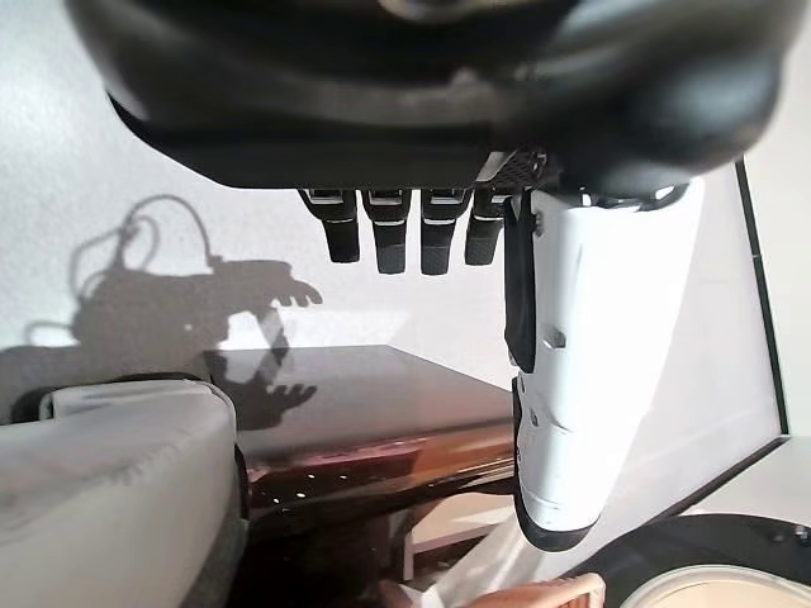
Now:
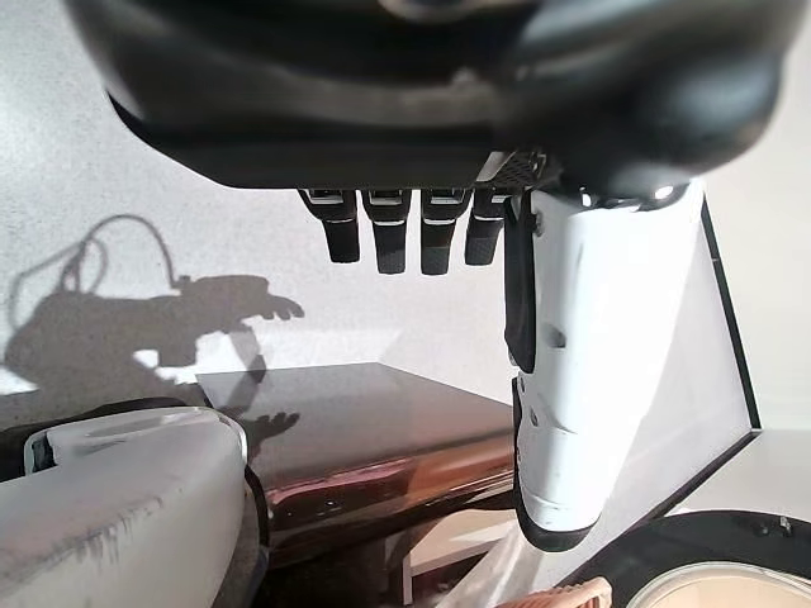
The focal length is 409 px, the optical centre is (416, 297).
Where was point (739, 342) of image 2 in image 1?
[773, 343]
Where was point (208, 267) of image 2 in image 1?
[240, 250]
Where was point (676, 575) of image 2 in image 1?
[681, 575]
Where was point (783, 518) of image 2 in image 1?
[800, 527]
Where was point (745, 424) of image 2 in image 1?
[774, 429]
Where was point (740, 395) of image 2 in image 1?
[772, 399]
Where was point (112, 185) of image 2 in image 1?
[154, 168]
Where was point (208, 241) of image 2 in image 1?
[242, 223]
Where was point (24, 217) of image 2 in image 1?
[75, 196]
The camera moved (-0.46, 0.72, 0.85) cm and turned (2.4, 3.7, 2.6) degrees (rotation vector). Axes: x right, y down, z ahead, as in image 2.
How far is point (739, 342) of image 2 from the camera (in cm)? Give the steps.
Same point in image 1: (773, 343)
Lens distortion: small
Without the rotation = (773, 343) rotated by (-2.4, -3.7, -2.6) degrees = (732, 343)
Parallax in x = 732 − 739 = -7 px, too small to triangulate
Depth ≈ 113.9 cm
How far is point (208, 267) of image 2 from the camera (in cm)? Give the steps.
Same point in image 1: (240, 250)
Lens distortion: small
Without the rotation = (240, 250) rotated by (-2.4, -3.7, -2.6) degrees = (207, 275)
Parallax in y = 275 − 267 = 8 px, too small to triangulate
Depth ≈ 46.6 cm
